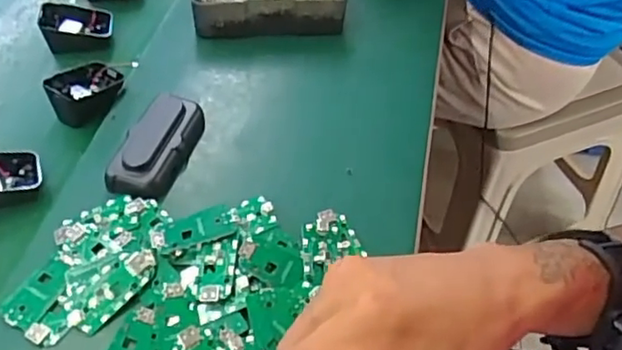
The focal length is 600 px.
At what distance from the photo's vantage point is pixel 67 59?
0.61m

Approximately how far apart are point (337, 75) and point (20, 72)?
324 mm

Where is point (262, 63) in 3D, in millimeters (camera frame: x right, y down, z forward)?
(-50, -116, 621)

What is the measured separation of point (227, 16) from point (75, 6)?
0.17m

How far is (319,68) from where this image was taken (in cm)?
62.6

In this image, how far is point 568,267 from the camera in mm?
311

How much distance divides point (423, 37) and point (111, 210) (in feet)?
1.27

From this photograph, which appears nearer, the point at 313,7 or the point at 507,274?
the point at 507,274

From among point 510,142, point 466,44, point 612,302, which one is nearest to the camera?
point 612,302

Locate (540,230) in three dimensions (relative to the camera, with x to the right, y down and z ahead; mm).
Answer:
(535, 128, 1409)

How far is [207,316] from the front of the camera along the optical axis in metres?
0.43

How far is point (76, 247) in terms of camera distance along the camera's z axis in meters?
0.46

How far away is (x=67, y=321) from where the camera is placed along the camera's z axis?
0.43m

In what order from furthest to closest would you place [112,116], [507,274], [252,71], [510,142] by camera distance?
[510,142]
[252,71]
[112,116]
[507,274]

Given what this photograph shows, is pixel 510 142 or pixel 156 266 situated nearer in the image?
pixel 156 266

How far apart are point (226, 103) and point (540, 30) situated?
0.44 m

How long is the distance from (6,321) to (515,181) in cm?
78.4

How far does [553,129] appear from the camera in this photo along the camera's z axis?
92.5 centimetres

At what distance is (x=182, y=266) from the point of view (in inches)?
18.01

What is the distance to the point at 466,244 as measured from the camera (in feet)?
3.38

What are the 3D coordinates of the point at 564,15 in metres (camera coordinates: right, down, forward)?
(0.316, -0.199, 0.748)

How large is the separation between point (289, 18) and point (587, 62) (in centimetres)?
43.8

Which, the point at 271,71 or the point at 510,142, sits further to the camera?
the point at 510,142
